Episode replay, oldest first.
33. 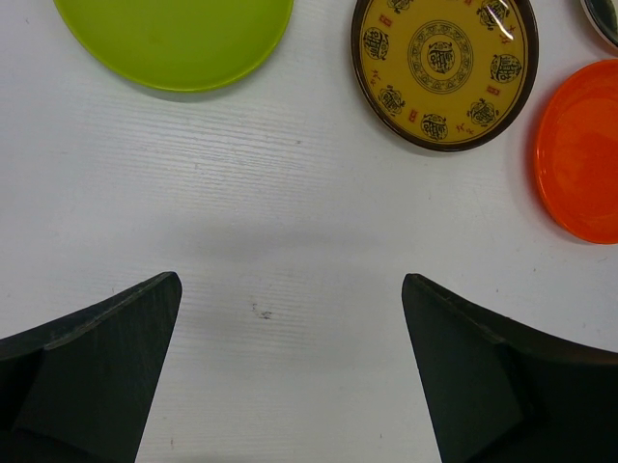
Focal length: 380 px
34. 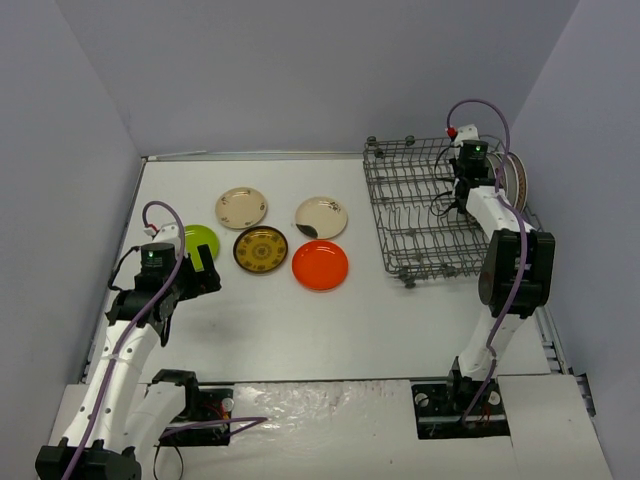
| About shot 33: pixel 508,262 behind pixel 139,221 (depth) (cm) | 5.6 |
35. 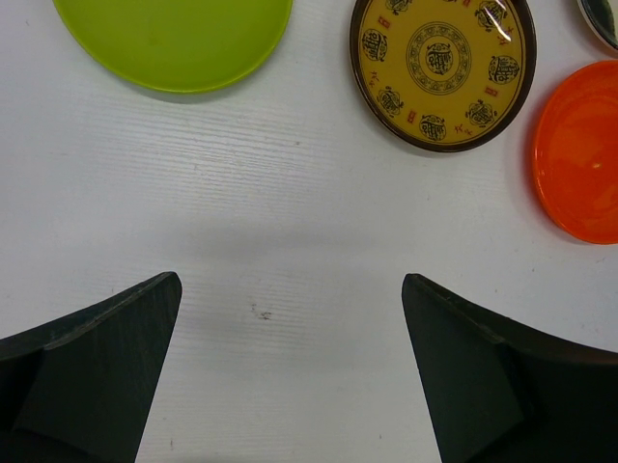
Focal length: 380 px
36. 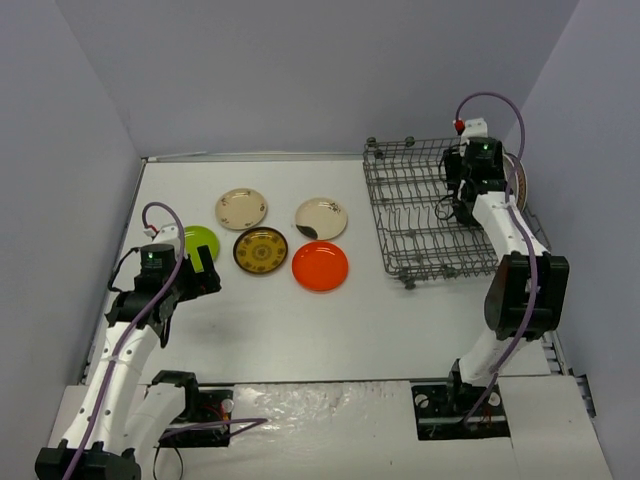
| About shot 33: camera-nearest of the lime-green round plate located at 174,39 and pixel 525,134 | lime-green round plate located at 174,39 |
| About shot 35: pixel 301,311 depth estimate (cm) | 28.7 |
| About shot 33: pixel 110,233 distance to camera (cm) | 25.7 |
